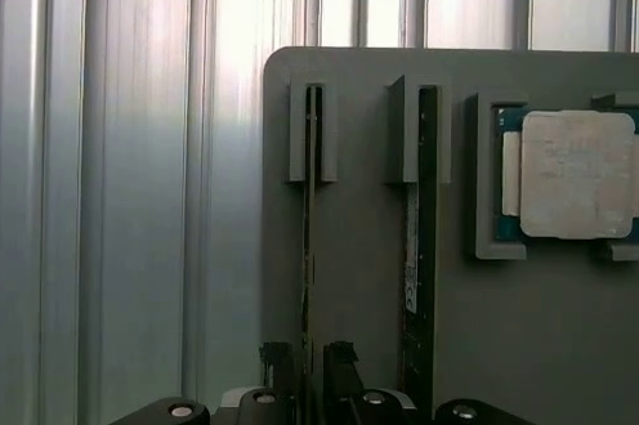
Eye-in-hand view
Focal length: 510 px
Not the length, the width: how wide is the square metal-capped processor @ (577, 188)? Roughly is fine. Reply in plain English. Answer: 4 cm, roughly.
